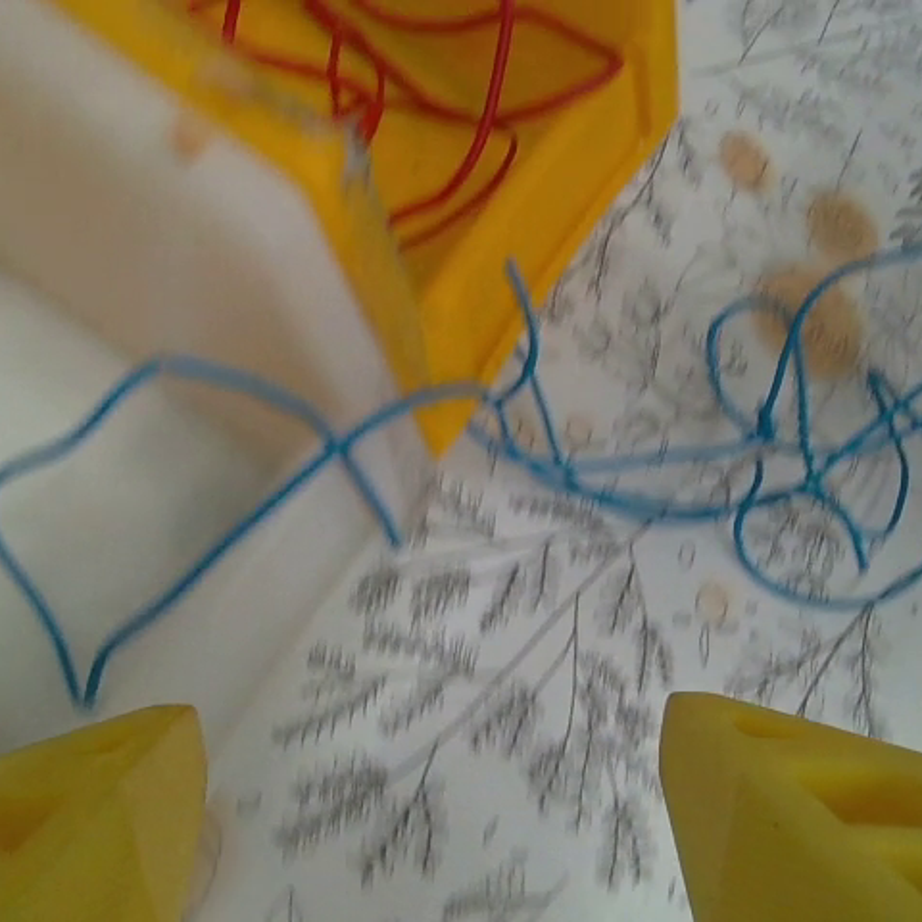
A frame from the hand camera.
Prompt: Please tell me how far I should go up or down in the gripper's own frame to center on the white container at 35,191. [inches] Number only. Count down as positive.
Response: -2.3

Prompt: Does the white container at 35,191 lie left or right of the jaws?
Response: left

Prompt: Figure out the distance from the fingertips to the yellow bin at 582,123. [inches] Number only.
Response: 5.2

Prompt: What is the forward (approach-axis) distance from the jaw tips to the white container at 35,191? [inches] Number only.
Response: 2.3

